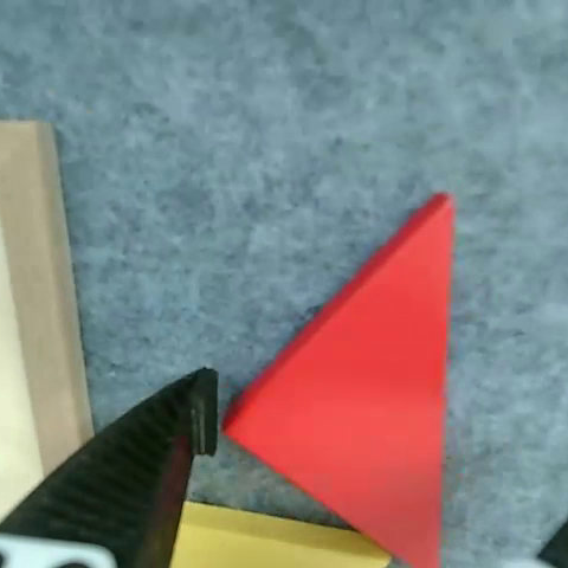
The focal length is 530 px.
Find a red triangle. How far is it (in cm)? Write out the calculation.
Pixel: (368, 391)
Edges: (259, 374), (444, 381)
Size in the image = √((444 − 259)² + (381 − 374)²) = 185 px
Physical size ≈ 4.0 cm
Distance = focal length × physical size ÷ size in the image = 530 × 4.0 ÷ 185 = 11.5 cm
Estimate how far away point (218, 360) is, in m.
0.124
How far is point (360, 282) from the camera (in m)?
0.109
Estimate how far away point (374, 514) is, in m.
0.126
